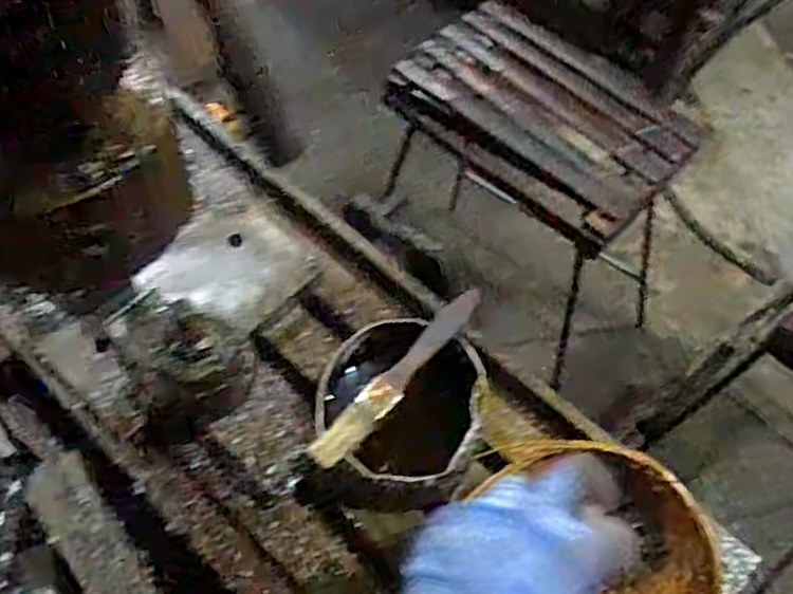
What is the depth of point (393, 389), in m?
0.470
